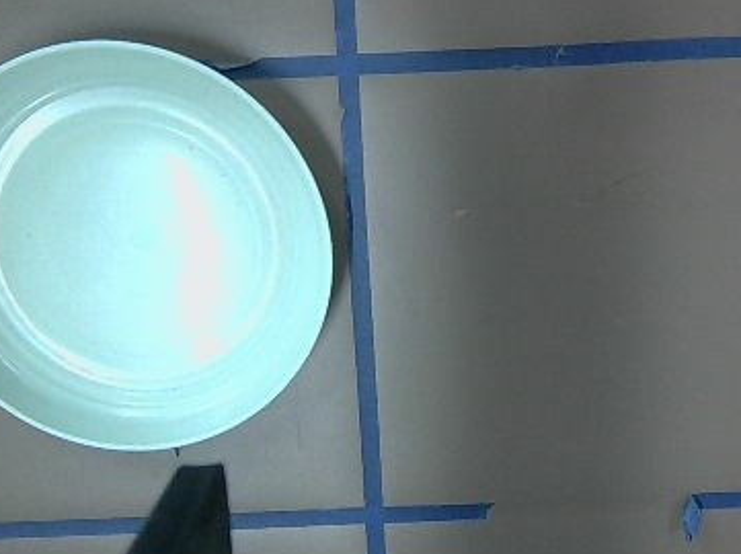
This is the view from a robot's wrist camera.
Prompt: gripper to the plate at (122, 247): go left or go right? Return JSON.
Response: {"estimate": "left"}

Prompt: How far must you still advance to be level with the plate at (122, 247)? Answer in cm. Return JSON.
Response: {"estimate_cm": 30.3}

